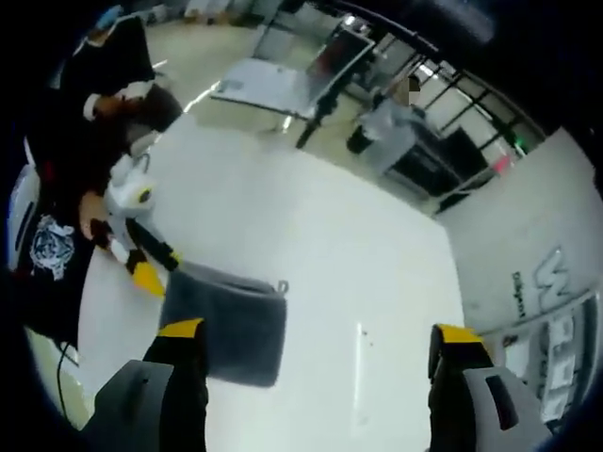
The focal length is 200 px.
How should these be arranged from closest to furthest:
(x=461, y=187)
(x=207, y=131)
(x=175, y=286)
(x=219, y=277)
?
(x=175, y=286)
(x=219, y=277)
(x=207, y=131)
(x=461, y=187)

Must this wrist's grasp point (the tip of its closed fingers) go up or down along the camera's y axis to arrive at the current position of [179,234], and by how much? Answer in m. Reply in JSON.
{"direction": "up", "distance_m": 0.058}

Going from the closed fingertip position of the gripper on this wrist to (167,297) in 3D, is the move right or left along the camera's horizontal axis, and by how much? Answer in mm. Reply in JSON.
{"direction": "left", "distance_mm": 222}

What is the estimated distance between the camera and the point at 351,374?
345 mm

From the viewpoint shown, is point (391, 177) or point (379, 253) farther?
point (391, 177)

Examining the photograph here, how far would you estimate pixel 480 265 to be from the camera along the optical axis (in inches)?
75.23

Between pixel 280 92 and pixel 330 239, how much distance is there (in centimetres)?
40.8

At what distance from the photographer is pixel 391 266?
53.7 centimetres

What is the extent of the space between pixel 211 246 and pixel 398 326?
48.1 centimetres

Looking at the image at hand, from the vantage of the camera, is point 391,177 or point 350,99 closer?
point 391,177

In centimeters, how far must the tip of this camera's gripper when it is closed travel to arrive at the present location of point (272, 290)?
23.3

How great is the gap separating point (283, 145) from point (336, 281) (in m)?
0.399

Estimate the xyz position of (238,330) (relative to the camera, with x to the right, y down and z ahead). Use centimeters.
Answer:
(-11.0, 13.9, 25.5)

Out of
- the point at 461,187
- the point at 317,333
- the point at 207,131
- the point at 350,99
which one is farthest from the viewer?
the point at 350,99

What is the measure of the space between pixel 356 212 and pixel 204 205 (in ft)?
1.296

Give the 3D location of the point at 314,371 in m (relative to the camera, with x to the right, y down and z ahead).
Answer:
(0.000, 0.257, 0.315)

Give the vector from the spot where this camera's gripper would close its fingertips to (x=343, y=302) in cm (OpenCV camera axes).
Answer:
(5.1, 9.0, 28.5)

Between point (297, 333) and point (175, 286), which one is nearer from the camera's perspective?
point (175, 286)

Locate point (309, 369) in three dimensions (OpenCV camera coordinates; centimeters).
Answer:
(-0.9, 25.1, 31.4)

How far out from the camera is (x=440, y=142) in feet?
7.258

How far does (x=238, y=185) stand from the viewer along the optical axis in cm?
40.8

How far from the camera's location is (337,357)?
350mm

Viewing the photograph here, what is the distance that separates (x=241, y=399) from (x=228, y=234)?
30.5 centimetres

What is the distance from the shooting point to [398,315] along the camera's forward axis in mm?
473

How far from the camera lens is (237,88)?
1.217 feet

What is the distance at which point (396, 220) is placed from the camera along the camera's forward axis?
0.648 metres

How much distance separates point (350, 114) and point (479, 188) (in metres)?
2.291
